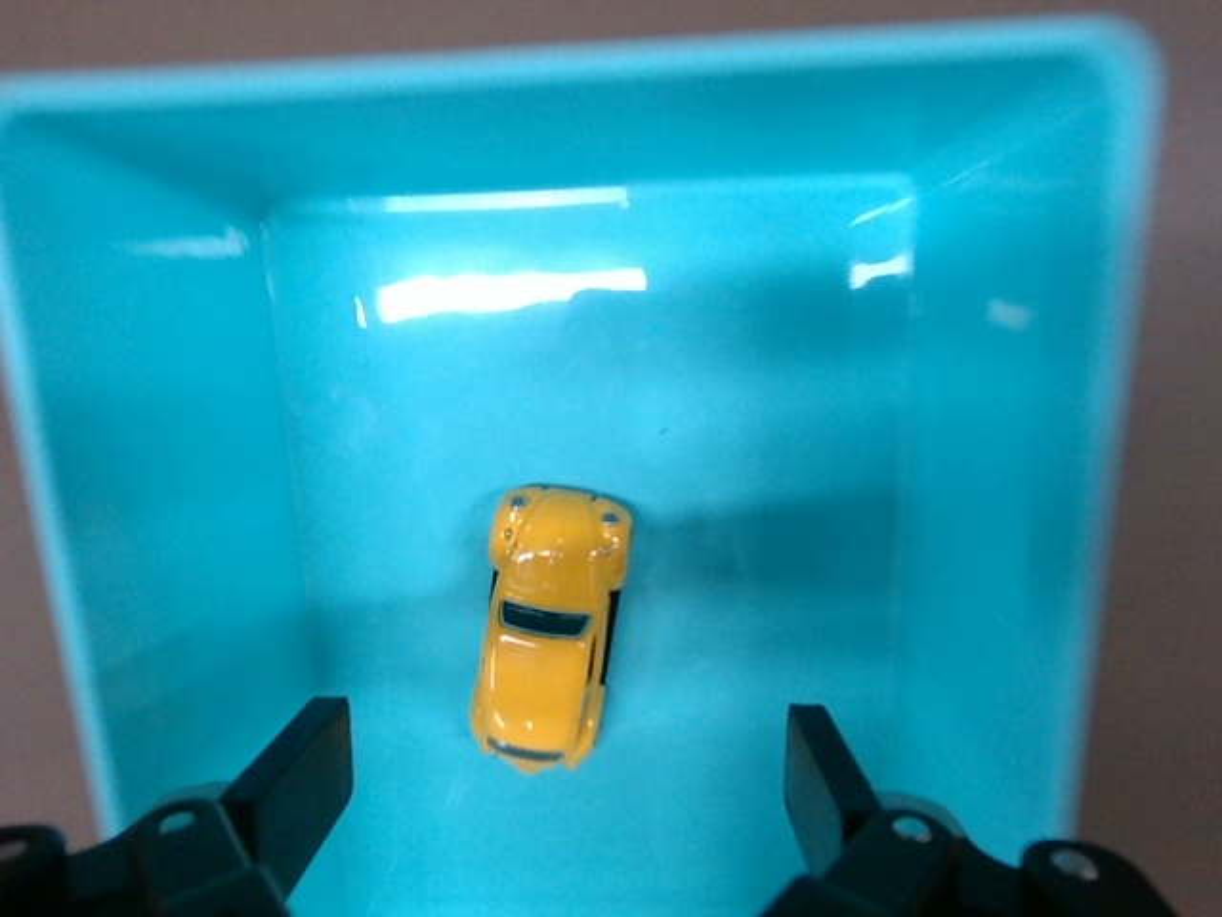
Could you tell me whether the yellow beetle car at x=558, y=543 would fit into a gap 2.7 centimetres wide? True or false?
False
how big is the yellow beetle car at x=558, y=543 lengthwise
Answer in centimeters.
10.4
Give me the depth of the yellow beetle car at x=558, y=543. Answer in centimeters.
24.8
How far from the camera would you say the teal bin at x=791, y=295 is, in centimeters?
24.6
